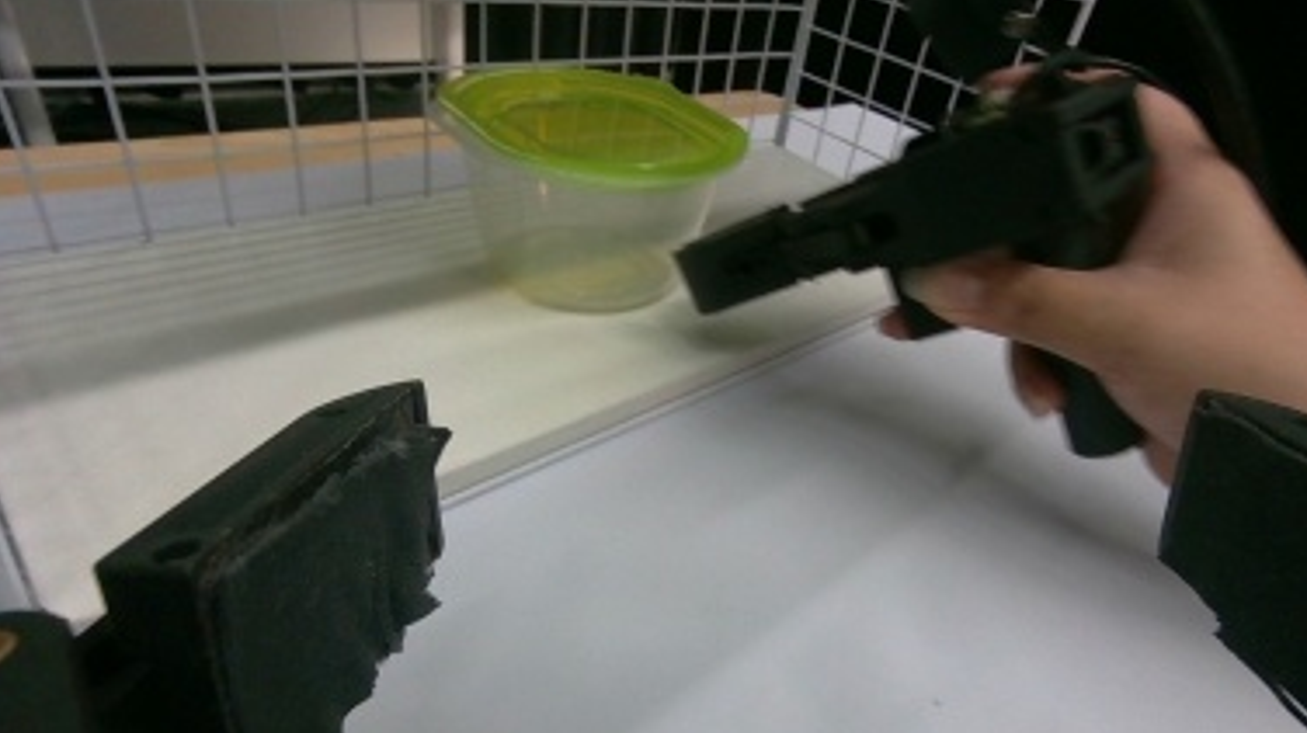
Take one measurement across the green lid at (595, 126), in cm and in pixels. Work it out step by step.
Physical size ≈ 10.4 cm
Endpoints: (448, 114), (745, 139)
Size in pixels = √((745 − 448)² + (139 − 114)²) = 298 px
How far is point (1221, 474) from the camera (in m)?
0.08
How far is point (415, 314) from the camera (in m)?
0.26
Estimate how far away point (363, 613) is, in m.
0.07
